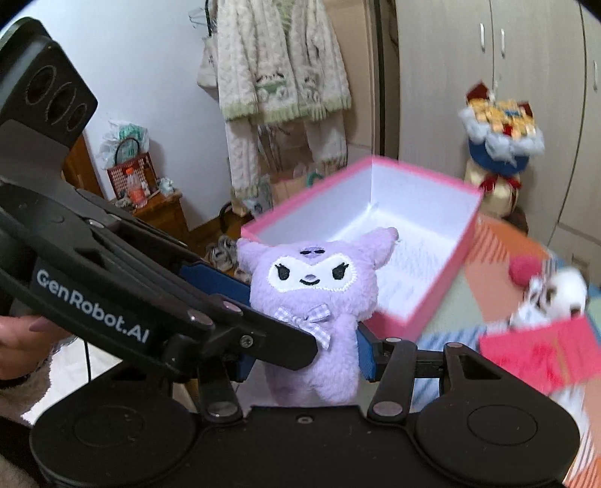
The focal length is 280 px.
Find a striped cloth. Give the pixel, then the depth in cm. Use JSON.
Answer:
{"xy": [492, 240], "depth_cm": 43.2}

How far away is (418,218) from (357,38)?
0.986 m

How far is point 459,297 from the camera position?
0.343 meters

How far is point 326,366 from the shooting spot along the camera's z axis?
0.127 m

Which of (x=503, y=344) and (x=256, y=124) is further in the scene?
(x=256, y=124)

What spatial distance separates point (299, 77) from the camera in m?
0.903

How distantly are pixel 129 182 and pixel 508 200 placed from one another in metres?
1.379

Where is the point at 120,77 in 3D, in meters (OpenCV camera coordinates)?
(-0.885, -0.905, 0.890)

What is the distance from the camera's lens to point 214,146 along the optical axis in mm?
1465

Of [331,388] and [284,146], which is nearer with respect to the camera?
[331,388]

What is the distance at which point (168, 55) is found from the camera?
3.234ft

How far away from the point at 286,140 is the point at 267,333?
4.981 feet

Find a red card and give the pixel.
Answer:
[540, 357]

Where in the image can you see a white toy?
(559,295)

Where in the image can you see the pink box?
[444,255]

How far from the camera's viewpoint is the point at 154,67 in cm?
98.0

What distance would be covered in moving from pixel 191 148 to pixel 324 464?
162.5 centimetres

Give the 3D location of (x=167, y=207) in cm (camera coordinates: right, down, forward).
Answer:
(-57.7, -24.6, 106.6)

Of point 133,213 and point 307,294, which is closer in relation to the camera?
point 307,294

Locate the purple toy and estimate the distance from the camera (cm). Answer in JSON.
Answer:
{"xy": [316, 311], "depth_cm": 13.6}

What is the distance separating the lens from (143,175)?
1038 millimetres

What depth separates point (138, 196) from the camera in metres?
1.000
